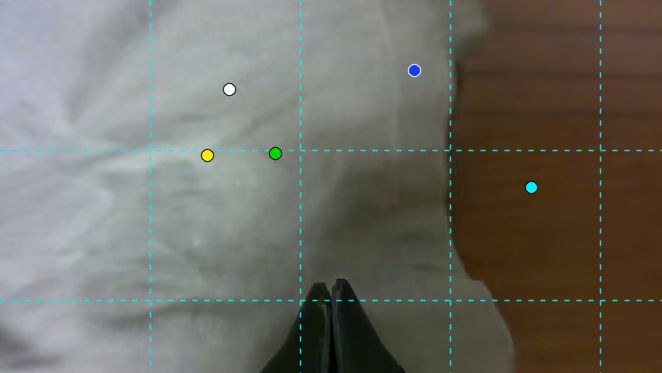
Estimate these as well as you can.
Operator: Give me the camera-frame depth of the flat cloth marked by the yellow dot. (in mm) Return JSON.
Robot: {"value_mm": 141}
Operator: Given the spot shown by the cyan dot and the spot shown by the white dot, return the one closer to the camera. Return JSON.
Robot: {"value": "spot shown by the cyan dot"}
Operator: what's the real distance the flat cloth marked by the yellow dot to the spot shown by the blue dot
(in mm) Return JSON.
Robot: {"value_mm": 93}
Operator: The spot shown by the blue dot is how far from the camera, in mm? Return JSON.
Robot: {"value_mm": 137}
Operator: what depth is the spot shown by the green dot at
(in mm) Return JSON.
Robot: {"value_mm": 139}
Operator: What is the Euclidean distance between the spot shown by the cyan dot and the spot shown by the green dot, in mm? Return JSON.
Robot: {"value_mm": 99}
